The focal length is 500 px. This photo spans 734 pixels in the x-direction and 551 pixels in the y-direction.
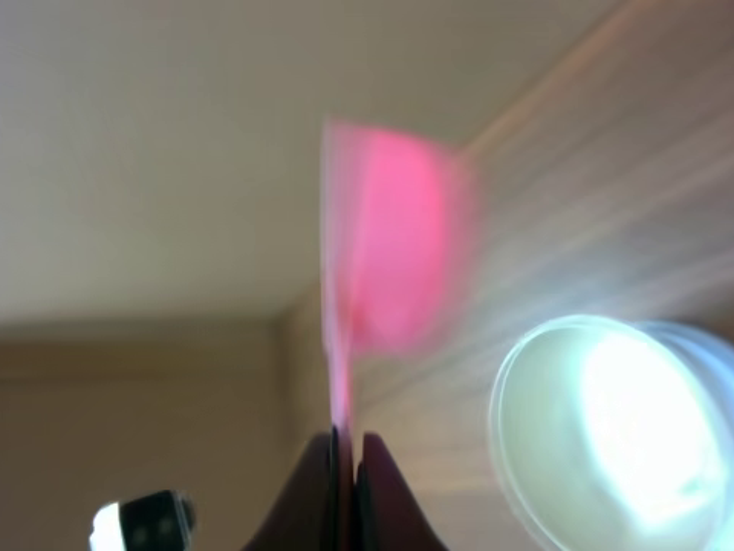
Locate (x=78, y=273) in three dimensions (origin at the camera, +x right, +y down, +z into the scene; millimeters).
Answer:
(-411, -3, 688)

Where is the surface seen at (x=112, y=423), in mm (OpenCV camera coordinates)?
(-461, 267, 877)

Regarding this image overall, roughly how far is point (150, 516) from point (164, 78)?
0.329 m

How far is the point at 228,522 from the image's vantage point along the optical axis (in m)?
0.916

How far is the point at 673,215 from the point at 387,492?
414mm

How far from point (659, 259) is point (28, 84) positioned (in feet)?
1.719

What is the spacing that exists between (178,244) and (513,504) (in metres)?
0.519

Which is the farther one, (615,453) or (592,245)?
(592,245)

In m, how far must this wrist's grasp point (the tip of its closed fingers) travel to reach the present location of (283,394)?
0.988

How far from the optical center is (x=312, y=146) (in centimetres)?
52.5

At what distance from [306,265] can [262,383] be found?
340 millimetres

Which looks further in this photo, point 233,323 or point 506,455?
point 233,323

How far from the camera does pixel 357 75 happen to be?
0.439 m

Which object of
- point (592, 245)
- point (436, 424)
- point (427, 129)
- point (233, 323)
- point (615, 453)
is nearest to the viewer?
point (615, 453)

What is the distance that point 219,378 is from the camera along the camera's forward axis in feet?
3.246

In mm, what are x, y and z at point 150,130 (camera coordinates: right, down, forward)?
(-203, -136, 456)

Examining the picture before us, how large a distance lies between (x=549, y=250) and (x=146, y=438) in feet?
2.558

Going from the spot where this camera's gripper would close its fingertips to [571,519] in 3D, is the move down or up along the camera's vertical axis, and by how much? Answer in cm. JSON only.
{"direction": "down", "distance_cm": 14.8}

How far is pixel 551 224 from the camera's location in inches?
19.68

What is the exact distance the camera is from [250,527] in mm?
931

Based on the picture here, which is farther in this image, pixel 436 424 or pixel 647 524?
pixel 436 424

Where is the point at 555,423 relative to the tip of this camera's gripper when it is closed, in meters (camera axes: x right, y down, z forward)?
(0.156, 0.084, 0.310)

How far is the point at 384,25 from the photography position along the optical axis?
393mm

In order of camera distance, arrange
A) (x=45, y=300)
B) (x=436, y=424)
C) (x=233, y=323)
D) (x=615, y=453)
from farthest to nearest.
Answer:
(x=233, y=323)
(x=45, y=300)
(x=436, y=424)
(x=615, y=453)

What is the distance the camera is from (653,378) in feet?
1.192

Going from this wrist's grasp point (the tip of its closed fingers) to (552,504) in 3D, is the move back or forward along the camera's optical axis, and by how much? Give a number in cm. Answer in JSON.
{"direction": "forward", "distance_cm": 28.8}

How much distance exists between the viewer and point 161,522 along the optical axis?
292 millimetres
